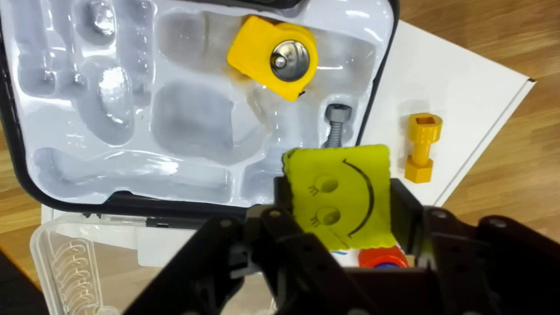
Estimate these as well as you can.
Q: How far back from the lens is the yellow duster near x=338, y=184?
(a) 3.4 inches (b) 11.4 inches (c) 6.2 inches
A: (c) 6.2 inches
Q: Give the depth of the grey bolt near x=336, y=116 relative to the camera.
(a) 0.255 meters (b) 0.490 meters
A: (a) 0.255 meters
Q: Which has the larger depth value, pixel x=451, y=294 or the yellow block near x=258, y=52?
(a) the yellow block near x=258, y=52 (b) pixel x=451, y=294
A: (a) the yellow block near x=258, y=52
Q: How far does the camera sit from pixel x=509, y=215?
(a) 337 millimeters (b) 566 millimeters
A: (b) 566 millimeters
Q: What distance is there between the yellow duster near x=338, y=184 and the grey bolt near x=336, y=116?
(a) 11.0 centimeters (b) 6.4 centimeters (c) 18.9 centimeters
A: (a) 11.0 centimeters
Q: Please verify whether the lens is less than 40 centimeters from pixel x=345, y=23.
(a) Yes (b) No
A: (a) Yes
